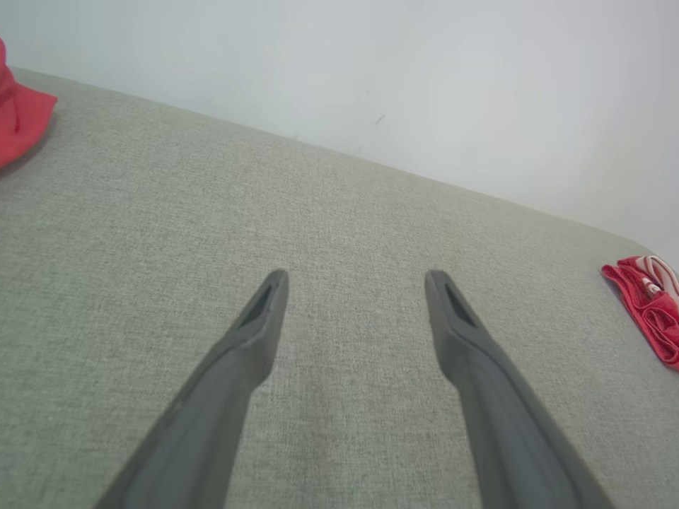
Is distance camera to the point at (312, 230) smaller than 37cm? Yes
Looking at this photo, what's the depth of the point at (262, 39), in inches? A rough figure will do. 18in
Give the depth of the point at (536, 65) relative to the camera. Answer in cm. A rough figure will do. 51cm
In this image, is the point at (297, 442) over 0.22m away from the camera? No
